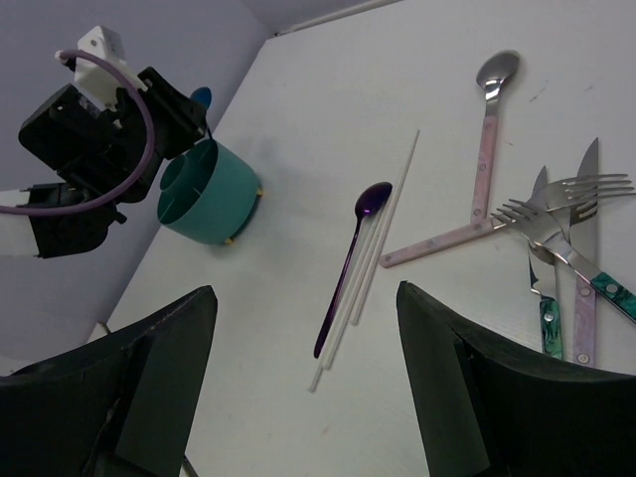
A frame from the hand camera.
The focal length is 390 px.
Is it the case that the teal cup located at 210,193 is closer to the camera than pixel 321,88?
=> yes
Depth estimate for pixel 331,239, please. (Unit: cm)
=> 46.5 centimeters
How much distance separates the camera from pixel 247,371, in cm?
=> 46.0 centimeters
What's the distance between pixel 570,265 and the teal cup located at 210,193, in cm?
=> 41.7 centimeters
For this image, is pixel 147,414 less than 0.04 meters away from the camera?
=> no
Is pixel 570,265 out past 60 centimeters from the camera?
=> no
